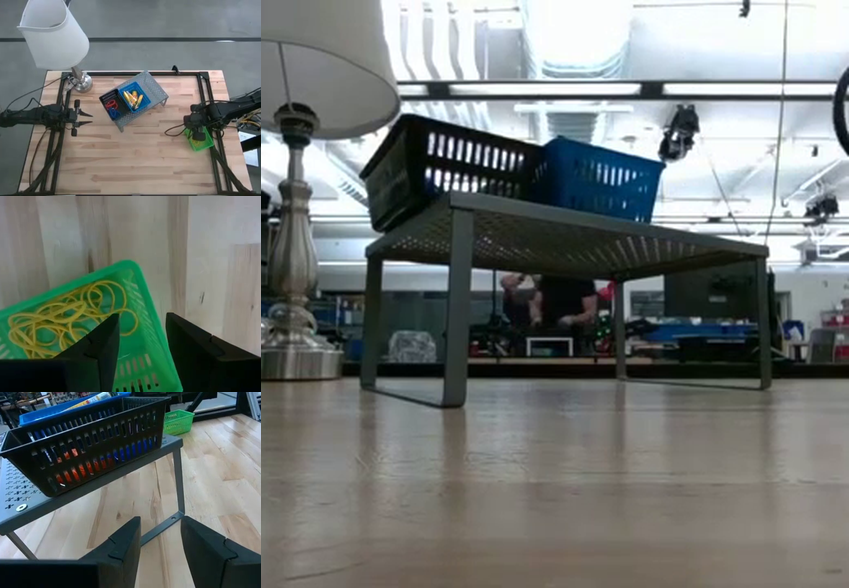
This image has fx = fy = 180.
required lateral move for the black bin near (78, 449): left
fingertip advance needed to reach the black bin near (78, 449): 5.6cm
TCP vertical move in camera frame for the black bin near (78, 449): up
